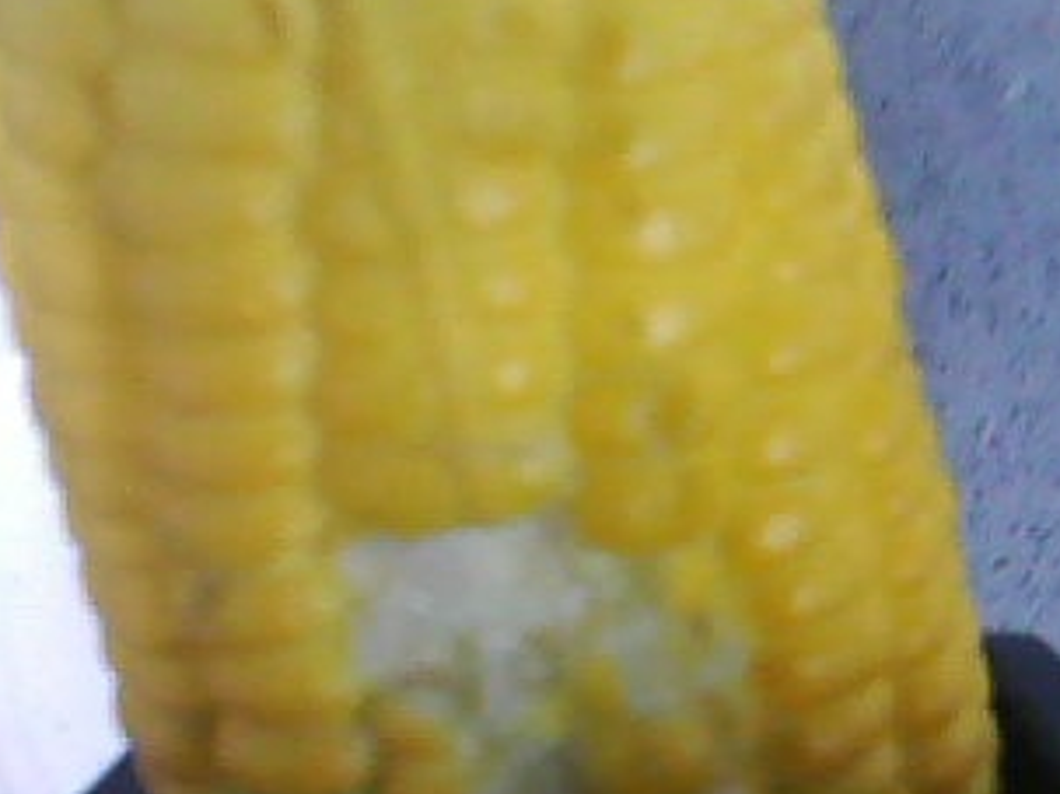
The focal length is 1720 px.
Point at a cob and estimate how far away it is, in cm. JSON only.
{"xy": [404, 113], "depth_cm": 7.7}
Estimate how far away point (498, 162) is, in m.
0.078
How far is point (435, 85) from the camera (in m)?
0.077
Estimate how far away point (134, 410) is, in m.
0.082
